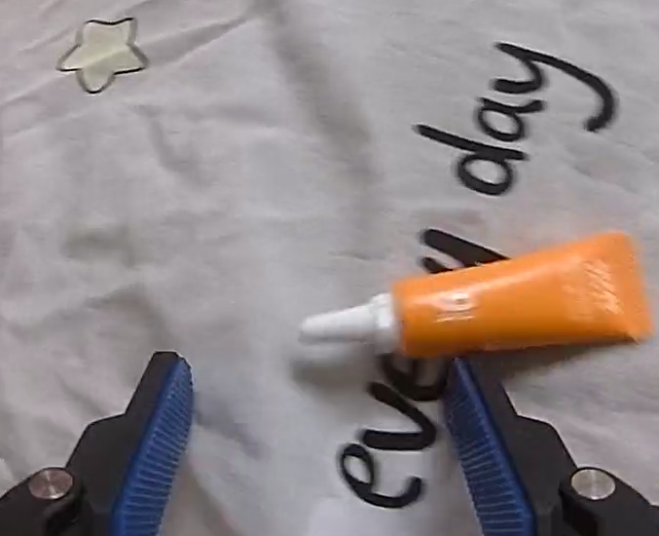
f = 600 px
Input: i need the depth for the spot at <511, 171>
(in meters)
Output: 0.133 meters or so.
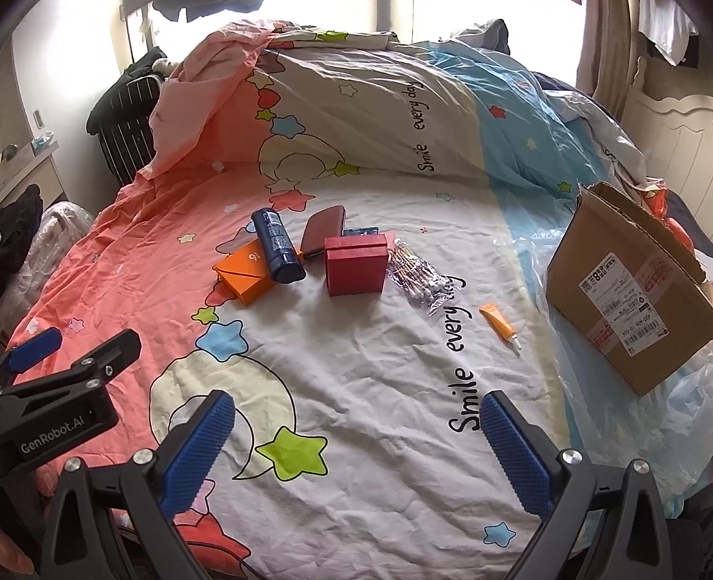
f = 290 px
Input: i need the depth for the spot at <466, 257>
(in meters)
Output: 0.410 meters or so.
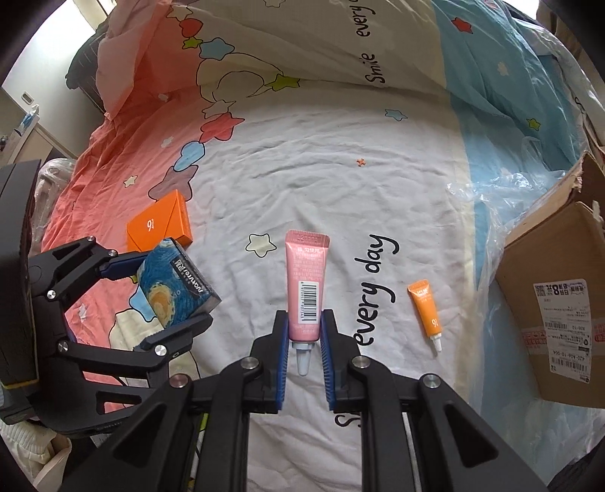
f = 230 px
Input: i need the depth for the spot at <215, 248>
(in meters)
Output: 0.260 meters or so.
